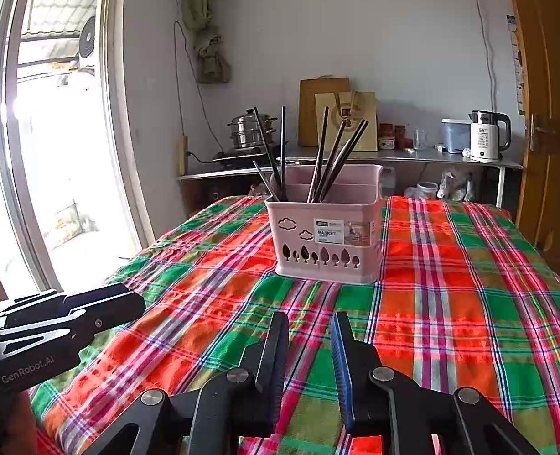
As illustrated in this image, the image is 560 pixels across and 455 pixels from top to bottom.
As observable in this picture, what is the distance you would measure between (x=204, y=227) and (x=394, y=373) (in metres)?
0.589

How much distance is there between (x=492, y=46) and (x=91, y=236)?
14.396ft

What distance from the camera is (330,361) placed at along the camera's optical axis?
24.2cm

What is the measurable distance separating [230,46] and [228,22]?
0.203 meters

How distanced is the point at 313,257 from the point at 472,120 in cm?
119.2

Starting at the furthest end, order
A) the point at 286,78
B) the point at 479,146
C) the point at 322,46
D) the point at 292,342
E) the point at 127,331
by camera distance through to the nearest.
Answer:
the point at 286,78
the point at 322,46
the point at 479,146
the point at 127,331
the point at 292,342

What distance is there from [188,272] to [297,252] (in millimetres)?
190

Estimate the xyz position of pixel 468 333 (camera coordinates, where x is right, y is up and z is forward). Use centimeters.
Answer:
(19.6, -10.9, 22.9)

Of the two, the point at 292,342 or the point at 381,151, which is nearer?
the point at 292,342

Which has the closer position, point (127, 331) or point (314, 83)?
point (127, 331)

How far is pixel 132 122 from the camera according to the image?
1.262 metres

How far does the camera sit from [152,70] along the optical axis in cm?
128.7

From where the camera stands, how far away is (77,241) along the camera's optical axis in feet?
9.887

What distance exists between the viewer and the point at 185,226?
64.3 cm

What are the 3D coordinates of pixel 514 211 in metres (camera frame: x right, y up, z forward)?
(1.162, 0.112, 1.044)

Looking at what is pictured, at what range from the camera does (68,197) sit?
308.2 centimetres

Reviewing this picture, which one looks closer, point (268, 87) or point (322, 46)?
point (322, 46)

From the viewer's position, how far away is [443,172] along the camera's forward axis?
4.274ft

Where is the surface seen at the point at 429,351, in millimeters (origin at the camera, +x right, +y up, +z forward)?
(144, -119, 224)

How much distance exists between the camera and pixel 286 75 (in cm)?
162.2

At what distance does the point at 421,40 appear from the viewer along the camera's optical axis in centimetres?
123.4

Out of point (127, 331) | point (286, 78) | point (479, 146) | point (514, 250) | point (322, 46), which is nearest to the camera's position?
point (127, 331)

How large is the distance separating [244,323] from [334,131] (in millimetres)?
1287
